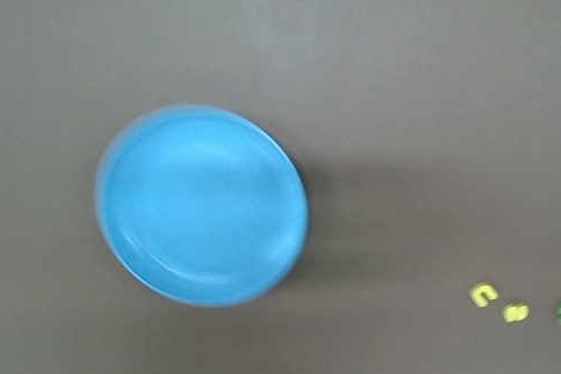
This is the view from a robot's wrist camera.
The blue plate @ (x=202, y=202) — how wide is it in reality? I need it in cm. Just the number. 21.0
